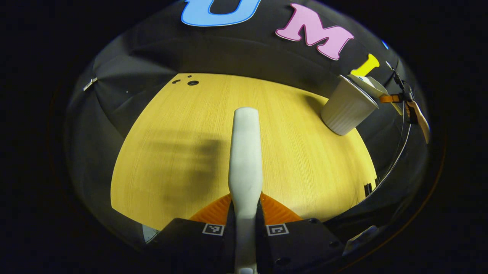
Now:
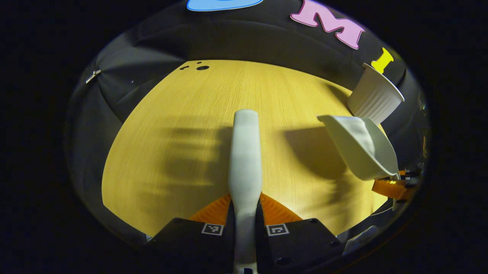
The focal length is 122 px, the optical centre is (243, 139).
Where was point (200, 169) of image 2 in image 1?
[199, 169]
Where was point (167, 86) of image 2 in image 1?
[163, 99]
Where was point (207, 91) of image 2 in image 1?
[198, 106]
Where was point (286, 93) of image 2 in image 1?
[264, 107]
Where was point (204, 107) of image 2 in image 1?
[198, 121]
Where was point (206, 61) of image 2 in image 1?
[195, 74]
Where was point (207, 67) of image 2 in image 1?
[197, 81]
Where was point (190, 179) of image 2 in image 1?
[191, 177]
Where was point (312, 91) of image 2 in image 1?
[287, 103]
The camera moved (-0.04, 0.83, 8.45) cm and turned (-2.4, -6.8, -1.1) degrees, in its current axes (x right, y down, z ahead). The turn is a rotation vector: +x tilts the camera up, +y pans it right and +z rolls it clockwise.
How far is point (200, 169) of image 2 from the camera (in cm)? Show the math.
In image 1: (199, 169)
Lens distortion: too large to triangulate
Depth by eye ≈ 19.2 cm
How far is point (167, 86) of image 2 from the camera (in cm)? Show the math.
In image 1: (163, 99)
Lens distortion: too large to triangulate
Depth by eye ≈ 34.2 cm
